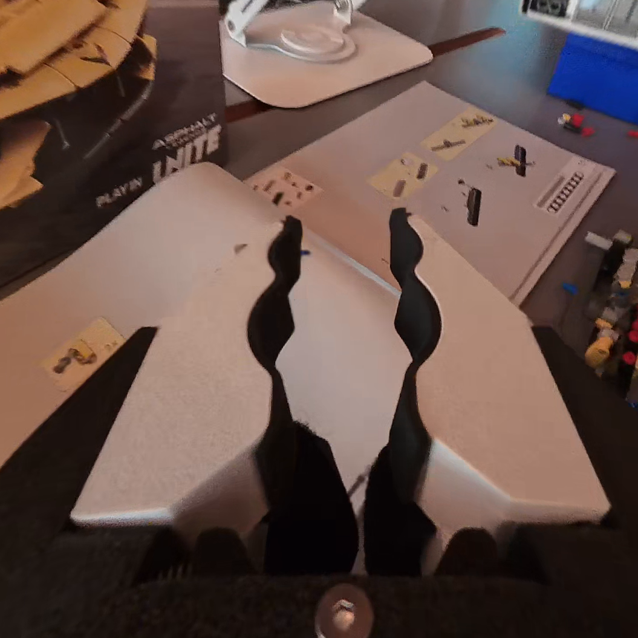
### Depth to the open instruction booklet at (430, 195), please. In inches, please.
The camera is 13.3 inches from the open instruction booklet at (430, 195).

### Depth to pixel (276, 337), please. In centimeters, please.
Somewhere near 10.2 centimeters.

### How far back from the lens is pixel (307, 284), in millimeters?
About 240 millimeters from the camera.

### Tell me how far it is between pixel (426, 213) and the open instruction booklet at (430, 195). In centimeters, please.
2.2 centimeters or so.

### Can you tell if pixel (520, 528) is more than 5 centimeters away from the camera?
Yes.

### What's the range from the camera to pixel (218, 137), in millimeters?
317 millimeters from the camera.

